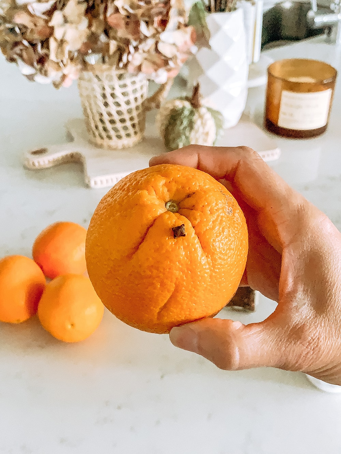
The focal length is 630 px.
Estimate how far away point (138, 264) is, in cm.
54.3
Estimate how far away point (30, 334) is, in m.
0.672
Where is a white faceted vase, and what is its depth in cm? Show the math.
Location: (223, 66)
Edge pixels: (223, 12), (224, 126)
Apparent size = √((224 − 223)² + (126 − 12)²) = 114 px
Real size ≈ 16.4 cm
Distance from the camera = focal length × real size / apparent size = 630 × 16.4 / 114 = 90.6 cm
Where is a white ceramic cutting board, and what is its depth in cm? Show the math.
Location: (133, 156)
Edge pixels: (24, 162), (272, 140)
Apparent size = √((272 − 24)² + (162 − 140)²) = 249 px
Real size ≈ 35.4 cm
Distance from the camera = focal length × real size / apparent size = 630 × 35.4 / 249 = 89.6 cm
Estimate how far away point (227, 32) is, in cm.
87.8
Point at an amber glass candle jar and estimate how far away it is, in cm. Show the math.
Location: (298, 97)
Edge pixels: (288, 136), (309, 59)
Apparent size = √((309 − 288)² + (136 − 59)²) = 80 px
Real size ≈ 11.7 cm
Distance from the camera = focal length × real size / apparent size = 630 × 11.7 / 80 = 92.1 cm
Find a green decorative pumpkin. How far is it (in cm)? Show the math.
Location: (188, 122)
Edge pixels: (156, 122), (223, 122)
Apparent size = 223 − 156 = 67 px
Real size ≈ 9.0 cm
Distance from the camera = focal length × real size / apparent size = 630 × 9.0 / 67 = 84.6 cm
